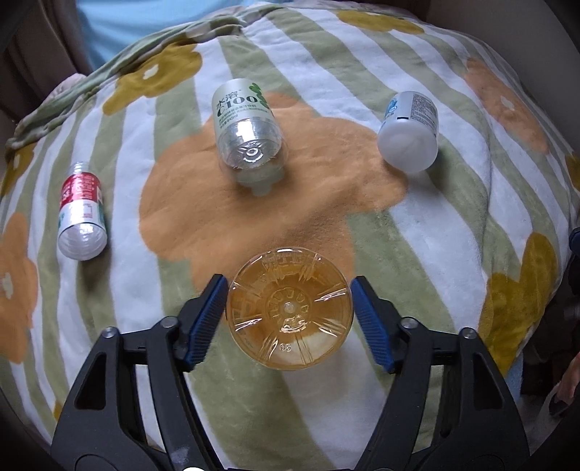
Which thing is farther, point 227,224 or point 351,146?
point 351,146

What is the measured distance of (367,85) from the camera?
274mm

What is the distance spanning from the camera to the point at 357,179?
0.198 metres

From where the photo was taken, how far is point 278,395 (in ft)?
0.425

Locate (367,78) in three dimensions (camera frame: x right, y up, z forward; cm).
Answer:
(12.1, 22.4, 28.2)

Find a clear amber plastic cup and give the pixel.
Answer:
(289, 308)

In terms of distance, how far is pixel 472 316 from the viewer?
13.0 centimetres

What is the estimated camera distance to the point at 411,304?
145mm

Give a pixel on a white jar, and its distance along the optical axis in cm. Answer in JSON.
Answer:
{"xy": [410, 132], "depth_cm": 16.3}

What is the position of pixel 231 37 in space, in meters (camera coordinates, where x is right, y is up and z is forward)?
(-0.130, 0.410, 0.356)

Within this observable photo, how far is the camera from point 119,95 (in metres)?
0.316

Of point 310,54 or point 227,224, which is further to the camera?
point 310,54

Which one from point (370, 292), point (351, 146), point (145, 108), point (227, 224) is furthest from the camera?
point (145, 108)

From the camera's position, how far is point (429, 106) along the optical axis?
0.173 m

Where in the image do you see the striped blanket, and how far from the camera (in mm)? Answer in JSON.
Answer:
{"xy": [453, 225], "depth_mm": 169}

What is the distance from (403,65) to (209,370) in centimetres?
50.9

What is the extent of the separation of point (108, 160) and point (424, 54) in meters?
0.609

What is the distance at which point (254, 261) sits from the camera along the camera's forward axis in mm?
105

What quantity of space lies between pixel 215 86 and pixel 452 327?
0.424 metres

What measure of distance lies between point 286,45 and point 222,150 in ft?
0.992

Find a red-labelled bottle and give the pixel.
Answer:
[81, 214]
